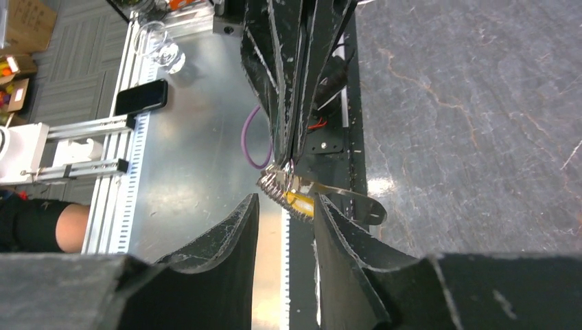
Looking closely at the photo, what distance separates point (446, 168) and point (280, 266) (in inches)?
12.98

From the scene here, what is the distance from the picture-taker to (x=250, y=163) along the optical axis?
0.591 m

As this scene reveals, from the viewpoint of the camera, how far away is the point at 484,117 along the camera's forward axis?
500 millimetres

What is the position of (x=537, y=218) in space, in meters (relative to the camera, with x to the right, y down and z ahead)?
(0.371, 0.080, 0.438)

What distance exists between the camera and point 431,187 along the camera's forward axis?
1.616ft

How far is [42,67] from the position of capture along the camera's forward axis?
7.418 ft

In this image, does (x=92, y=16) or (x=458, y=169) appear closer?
(x=458, y=169)

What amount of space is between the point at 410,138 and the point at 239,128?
1.104 ft

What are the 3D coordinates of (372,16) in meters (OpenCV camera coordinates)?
(0.174, -0.314, 0.621)

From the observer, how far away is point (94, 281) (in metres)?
0.032

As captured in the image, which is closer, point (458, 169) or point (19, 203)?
point (458, 169)

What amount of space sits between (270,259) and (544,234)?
426 millimetres

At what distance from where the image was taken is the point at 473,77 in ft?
1.723

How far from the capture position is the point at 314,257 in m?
0.507

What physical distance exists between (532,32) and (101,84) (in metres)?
2.295

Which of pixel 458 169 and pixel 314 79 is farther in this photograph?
pixel 458 169

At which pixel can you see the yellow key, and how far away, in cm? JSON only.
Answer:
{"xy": [300, 201], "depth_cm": 17.7}

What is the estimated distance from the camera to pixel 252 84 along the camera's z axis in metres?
0.181
